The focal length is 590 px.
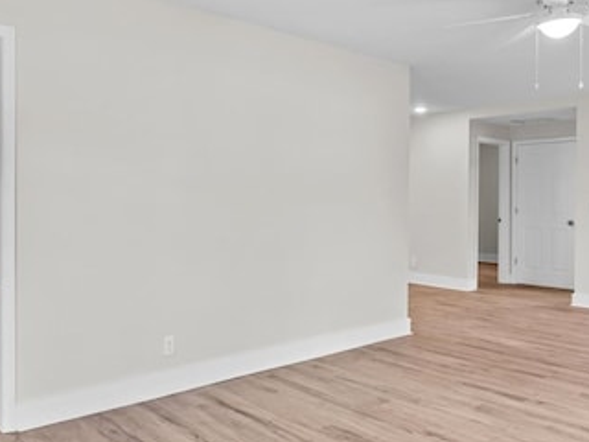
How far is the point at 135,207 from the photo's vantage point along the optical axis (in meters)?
3.60

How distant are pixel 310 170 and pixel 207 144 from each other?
101 cm

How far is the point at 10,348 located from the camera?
10.2 ft

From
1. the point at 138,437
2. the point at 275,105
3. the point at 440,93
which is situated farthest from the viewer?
the point at 440,93

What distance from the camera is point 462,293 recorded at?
7985 mm

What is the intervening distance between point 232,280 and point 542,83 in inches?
165

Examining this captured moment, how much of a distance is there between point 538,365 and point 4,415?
3737 mm

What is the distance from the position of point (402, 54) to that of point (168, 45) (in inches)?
86.2

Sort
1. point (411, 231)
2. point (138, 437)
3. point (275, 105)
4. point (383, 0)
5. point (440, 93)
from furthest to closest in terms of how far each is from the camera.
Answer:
1. point (411, 231)
2. point (440, 93)
3. point (275, 105)
4. point (383, 0)
5. point (138, 437)

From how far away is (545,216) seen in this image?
8719mm

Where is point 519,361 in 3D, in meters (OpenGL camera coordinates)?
(1.76, -1.10, -4.73)

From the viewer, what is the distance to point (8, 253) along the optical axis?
3.10 metres

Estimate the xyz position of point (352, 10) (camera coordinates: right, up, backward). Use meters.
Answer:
(0.38, 1.38, -3.87)

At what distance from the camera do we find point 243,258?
13.9 feet

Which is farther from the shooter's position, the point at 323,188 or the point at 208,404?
the point at 323,188

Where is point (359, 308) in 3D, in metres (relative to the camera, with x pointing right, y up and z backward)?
(0.56, -0.75, -5.12)

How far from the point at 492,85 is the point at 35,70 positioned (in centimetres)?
483

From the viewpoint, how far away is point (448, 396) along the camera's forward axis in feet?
12.7

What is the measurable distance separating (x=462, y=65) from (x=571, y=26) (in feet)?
6.90

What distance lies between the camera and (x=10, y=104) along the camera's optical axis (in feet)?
10.1

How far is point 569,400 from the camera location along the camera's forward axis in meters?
3.84

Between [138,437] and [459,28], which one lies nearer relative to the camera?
[138,437]

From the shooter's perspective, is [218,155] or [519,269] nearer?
[218,155]
